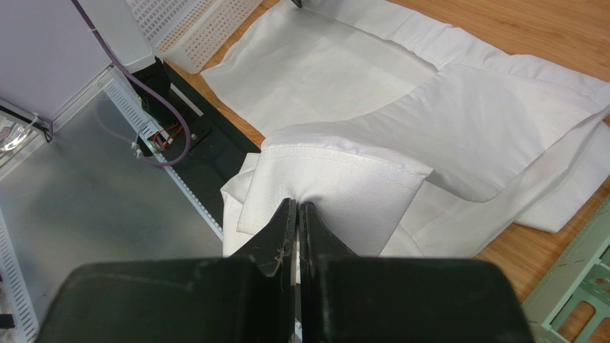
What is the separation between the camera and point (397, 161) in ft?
0.462

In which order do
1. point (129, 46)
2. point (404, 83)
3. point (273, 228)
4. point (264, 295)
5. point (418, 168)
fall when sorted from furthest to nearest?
1. point (404, 83)
2. point (129, 46)
3. point (418, 168)
4. point (273, 228)
5. point (264, 295)

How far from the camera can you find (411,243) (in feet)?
1.395

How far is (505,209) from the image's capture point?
0.409 metres

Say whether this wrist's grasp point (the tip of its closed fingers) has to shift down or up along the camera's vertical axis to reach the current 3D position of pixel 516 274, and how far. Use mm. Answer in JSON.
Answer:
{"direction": "down", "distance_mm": 113}

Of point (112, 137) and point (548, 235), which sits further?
point (112, 137)

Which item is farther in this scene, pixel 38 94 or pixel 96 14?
pixel 38 94

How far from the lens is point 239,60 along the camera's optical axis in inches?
26.04

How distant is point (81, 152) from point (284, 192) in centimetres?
72.2

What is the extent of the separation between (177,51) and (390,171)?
0.568 meters

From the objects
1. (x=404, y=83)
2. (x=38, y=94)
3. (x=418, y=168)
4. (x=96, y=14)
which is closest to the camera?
(x=418, y=168)

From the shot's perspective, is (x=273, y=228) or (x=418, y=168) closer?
(x=273, y=228)

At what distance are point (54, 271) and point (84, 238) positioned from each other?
7.7 centimetres

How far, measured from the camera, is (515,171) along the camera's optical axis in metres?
0.424

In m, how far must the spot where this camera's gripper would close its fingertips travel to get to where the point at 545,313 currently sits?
0.300

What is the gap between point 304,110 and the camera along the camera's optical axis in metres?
0.563

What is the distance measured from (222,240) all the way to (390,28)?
492 mm

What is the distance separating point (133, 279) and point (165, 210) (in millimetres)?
574

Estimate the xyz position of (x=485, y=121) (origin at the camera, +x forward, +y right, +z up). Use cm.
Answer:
(46.2, 28.0, 7.4)

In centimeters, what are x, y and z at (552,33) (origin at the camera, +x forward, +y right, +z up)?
(48.7, 40.2, 22.0)

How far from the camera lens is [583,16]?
1.588 feet

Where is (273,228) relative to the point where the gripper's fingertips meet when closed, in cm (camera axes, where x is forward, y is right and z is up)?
(-4.6, -0.9, -0.3)

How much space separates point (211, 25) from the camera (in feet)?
2.013

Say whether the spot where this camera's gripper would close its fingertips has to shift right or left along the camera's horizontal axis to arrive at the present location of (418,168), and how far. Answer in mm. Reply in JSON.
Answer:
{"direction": "right", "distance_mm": 54}

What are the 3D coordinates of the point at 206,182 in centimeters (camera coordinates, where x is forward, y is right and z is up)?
(55.4, -17.1, -2.2)

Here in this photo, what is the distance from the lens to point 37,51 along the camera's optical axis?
0.669 meters

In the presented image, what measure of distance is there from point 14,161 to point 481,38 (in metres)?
1.048
